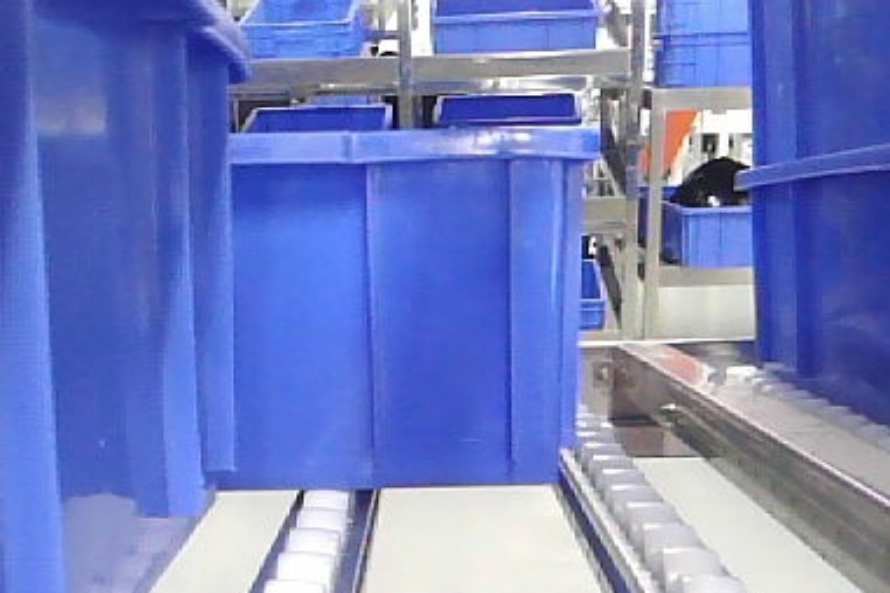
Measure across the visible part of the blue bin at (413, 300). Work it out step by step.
Physical size ~ 17.3 cm
Opposite edges: (413, 131), (413, 484)
Size in the image = 484 - 131 = 353 px
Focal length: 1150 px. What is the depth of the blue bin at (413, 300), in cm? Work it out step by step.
Depth = focal length * physical size / size in the image = 1150 * 17.3 / 353 = 56.4 cm
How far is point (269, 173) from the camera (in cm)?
53.9
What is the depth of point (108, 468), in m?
0.341
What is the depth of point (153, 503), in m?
0.383
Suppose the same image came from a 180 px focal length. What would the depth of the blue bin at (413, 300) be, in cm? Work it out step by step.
Depth = focal length * physical size / size in the image = 180 * 17.3 / 353 = 8.8 cm
